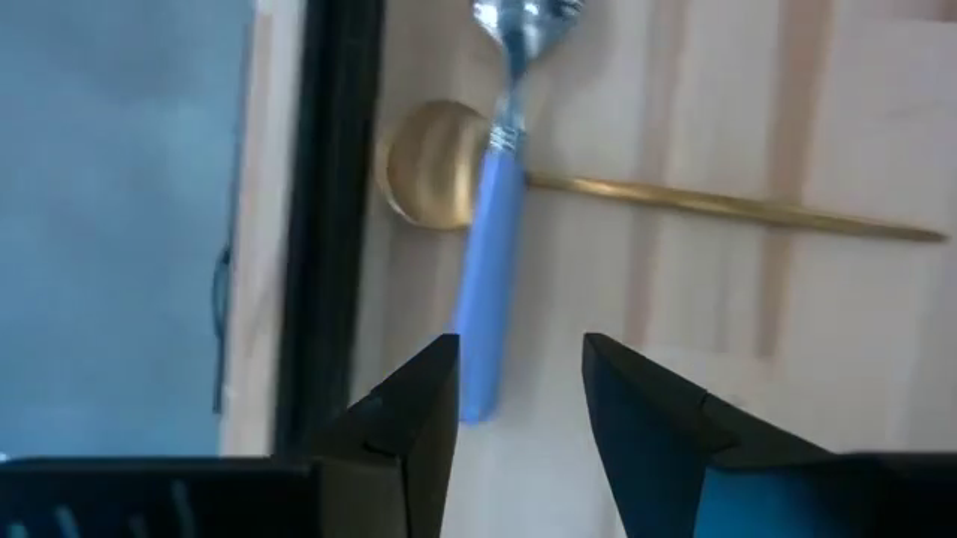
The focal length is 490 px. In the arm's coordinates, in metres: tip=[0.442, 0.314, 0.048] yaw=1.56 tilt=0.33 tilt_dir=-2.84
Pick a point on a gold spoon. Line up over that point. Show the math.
Gold spoon: pixel (429, 157)
Going straight down, the gripper lands at: (529, 327)
Error right in the picture ~ -0.029 m
Error up in the picture ~ 0.052 m
Picture right, in the arm's axes = (cos(yaw), sin(yaw)) = (cos(1.56), sin(1.56)) = (0.011, 1.000)
Picture up, in the arm's axes = (-sin(yaw), cos(yaw)) = (-1.000, 0.011)
Move = error right * picture right + error up * picture up = -0.029 * (0.011, 1.000) + 0.052 * (-1.000, 0.011) = (-0.052, -0.028) m
Goal = tip + move = (0.442, 0.314) + (-0.052, -0.028) = (0.390, 0.286) m
Distance to move = sqrt((-0.052)**2 + (-0.028)**2) = 0.059 m
Lined up to begin with (within 0.02 m)? 0.059 >= 0.02, so no
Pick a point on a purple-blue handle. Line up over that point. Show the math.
Purple-blue handle: pixel (483, 293)
Going straight down, the gripper lands at: (529, 327)
Error right in the picture ~ -0.013 m
Error up in the picture ~ 0.012 m
Picture right, in the arm's axes = (cos(yaw), sin(yaw)) = (cos(1.56), sin(1.56)) = (0.011, 1.000)
Picture up, in the arm's axes = (-sin(yaw), cos(yaw)) = (-1.000, 0.011)
Move = error right * picture right + error up * picture up = -0.013 * (0.011, 1.000) + 0.012 * (-1.000, 0.011) = (-0.012, -0.013) m
Goal = tip + move = (0.442, 0.314) + (-0.012, -0.013) = (0.430, 0.301) m
Distance to move = sqrt((-0.012)**2 + (-0.013)**2) = 0.018 m
Lined up to begin with (within 0.02 m)? 0.018 < 0.02, so yes
